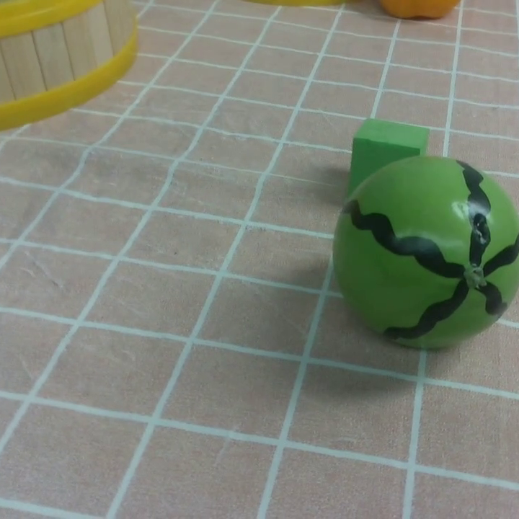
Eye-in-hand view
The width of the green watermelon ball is 7.3 cm.
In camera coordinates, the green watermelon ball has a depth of 23.2 cm.
